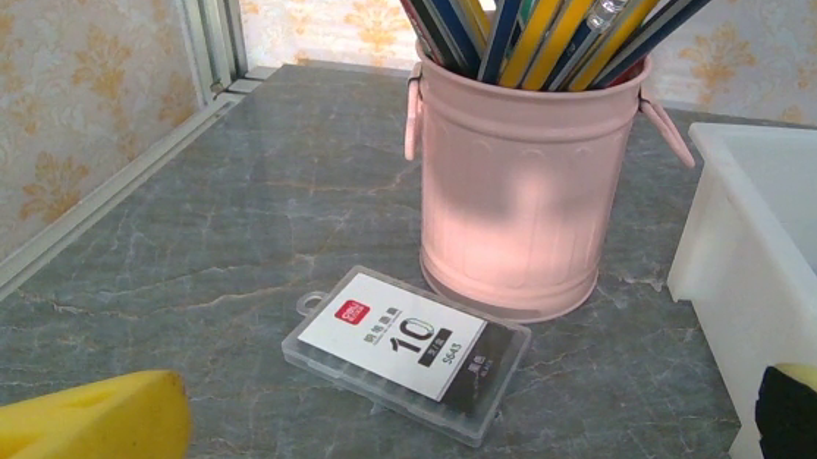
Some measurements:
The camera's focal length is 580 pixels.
what's the side-to-side gap from the fingers to the pencil cup @ <528, 200>
(in cm) Answer in JSON. Count right as positive.

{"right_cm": 2.3}

What forward advance puts the fingertips level with the pencil cup @ <528, 200>? (in cm) Answer in JSON.

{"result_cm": 13.3}

Distance between end-effector fingertips and the case @ <407, 351>? (in cm) Answer in JSON.

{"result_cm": 14.3}

